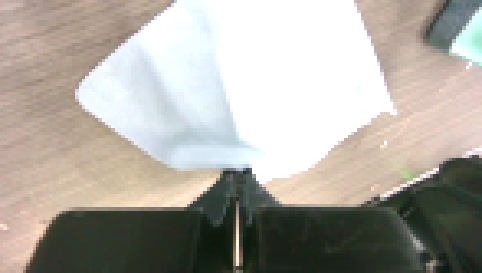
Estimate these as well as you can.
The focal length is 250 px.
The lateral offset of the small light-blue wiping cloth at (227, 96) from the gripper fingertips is 0.4 cm to the left.
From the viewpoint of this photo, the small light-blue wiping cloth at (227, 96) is 11.6 cm away.
